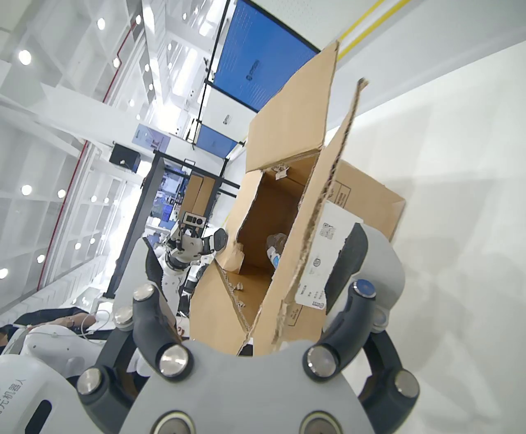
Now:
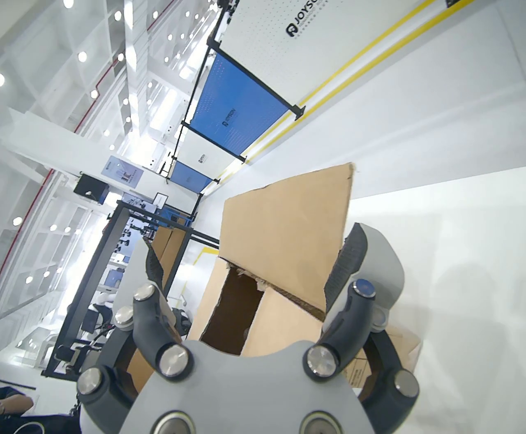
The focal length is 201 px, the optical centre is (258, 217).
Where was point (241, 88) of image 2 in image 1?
[262, 38]
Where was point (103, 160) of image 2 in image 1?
[132, 129]
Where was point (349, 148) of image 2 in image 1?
[376, 94]
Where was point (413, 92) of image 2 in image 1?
[447, 26]
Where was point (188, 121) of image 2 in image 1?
[211, 79]
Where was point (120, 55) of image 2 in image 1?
[137, 17]
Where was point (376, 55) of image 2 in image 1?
out of view
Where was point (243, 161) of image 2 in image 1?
hidden
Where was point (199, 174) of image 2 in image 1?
[224, 137]
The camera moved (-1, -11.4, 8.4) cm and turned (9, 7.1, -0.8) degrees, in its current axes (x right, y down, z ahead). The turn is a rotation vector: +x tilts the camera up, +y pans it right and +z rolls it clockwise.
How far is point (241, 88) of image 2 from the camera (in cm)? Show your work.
In image 1: (262, 38)
Lens distortion: too large to triangulate
Estimated depth: about 210.1 cm
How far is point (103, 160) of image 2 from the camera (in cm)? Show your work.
In image 1: (132, 129)
Lens distortion: small
Corrected for the turn = (132, 129) rotated by (-9, -7.1, 0.8) degrees = (104, 157)
Parallax in y = 157 - 160 = -3 px, too small to triangulate
Estimated depth: about 337.0 cm
